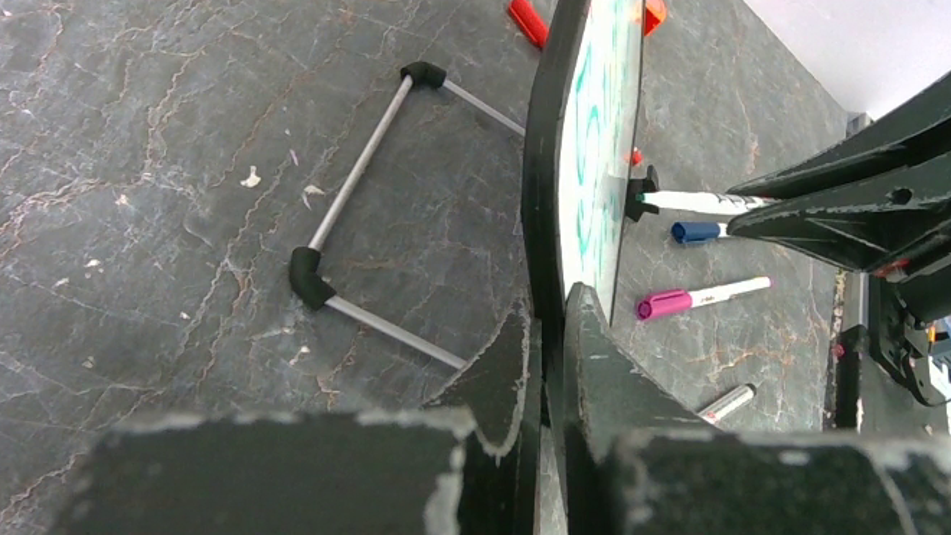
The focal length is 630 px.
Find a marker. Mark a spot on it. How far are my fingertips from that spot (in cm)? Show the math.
Where the fingertips would meet: pixel (556, 300), depth ~ 14.9 cm
Marker: pixel (701, 202), depth ~ 30.4 cm
Forward = object depth - fingertip depth = 30.4 - 14.9 = 15.5 cm
Right of the fingertips ~ 6.8 cm
Down from the fingertips ~ -2.8 cm
Straight-line distance = sqrt(forward**2 + right**2 + down**2) = sqrt(15.5**2 + 6.8**2 + (-2.8)**2) = 17.2 cm
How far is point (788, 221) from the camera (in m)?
0.308
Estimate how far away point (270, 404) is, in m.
0.222
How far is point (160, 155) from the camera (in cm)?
23.9
